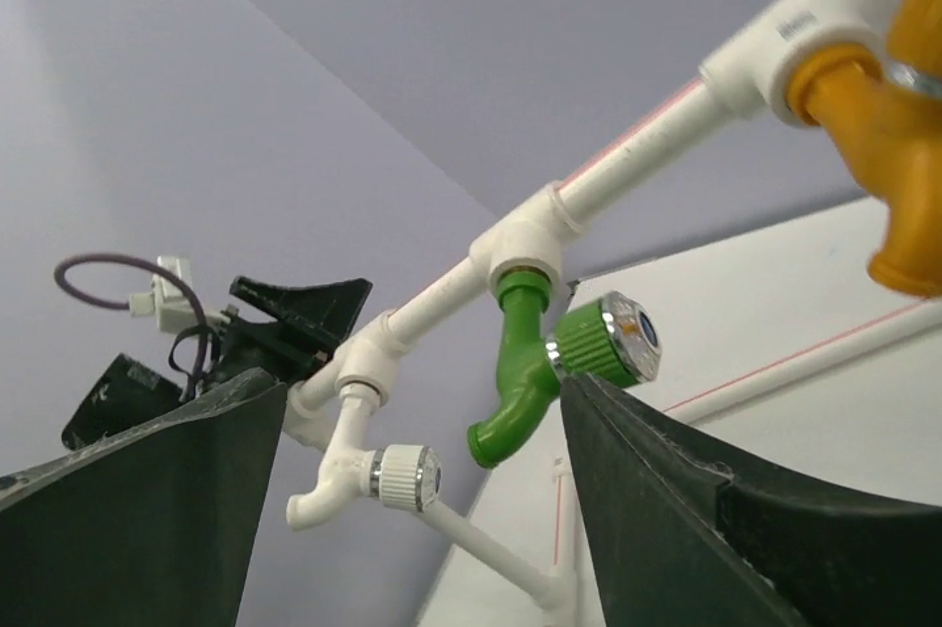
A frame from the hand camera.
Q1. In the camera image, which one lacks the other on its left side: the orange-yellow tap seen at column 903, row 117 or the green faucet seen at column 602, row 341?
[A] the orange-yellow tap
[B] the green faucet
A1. B

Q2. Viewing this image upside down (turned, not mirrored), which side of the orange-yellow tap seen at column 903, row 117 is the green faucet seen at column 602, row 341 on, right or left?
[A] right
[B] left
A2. A

